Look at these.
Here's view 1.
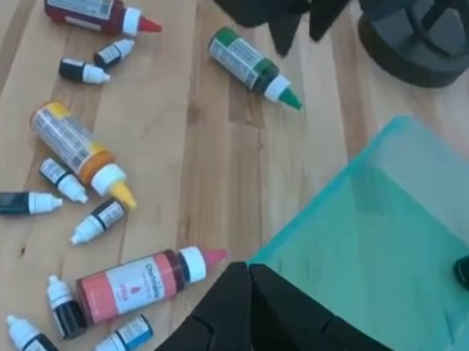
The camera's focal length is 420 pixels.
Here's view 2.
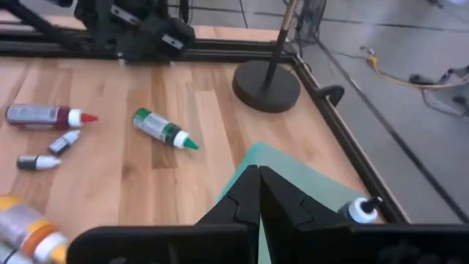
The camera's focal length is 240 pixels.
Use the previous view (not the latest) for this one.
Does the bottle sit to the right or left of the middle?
left
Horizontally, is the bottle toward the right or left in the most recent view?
left
